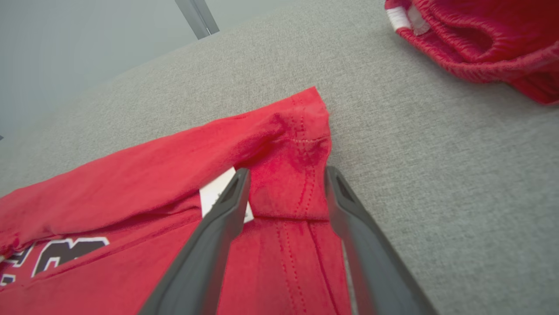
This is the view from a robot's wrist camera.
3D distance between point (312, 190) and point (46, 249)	8.3 inches.
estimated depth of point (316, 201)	4.4 inches.
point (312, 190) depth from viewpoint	4.5 inches.
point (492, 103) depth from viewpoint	4.7 inches.
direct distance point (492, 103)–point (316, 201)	4.5 inches.
